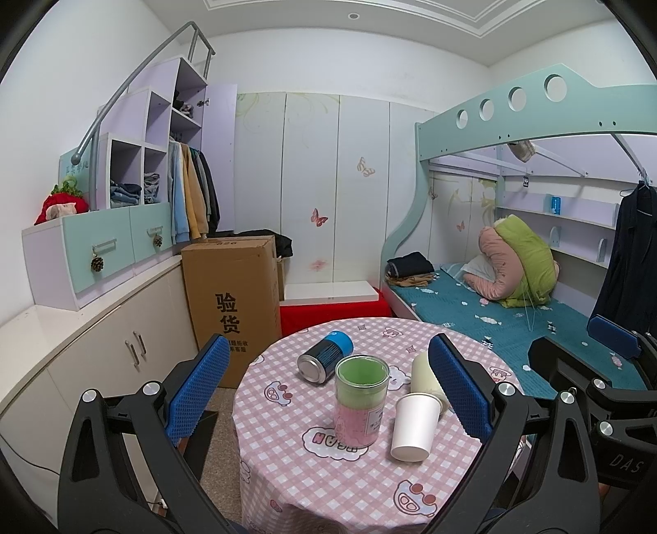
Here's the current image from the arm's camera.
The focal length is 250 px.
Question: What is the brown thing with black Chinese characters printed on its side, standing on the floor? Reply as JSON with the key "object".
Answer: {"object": "cardboard box"}

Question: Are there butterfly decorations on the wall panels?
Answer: Yes, there are butterflies on the pale panels at the back of the room.

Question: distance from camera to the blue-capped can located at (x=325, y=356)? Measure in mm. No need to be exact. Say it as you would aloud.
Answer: four hundred twenty-nine millimetres

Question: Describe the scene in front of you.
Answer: You are in a bedroom with a round table up close, holding a few cups and containers on a patterned cloth. A bed with pillows stands to the right under a pale green frame, and shelves with hanging clothes are on the left. Your dark grippers with blue pads reach in from the bottom and right.

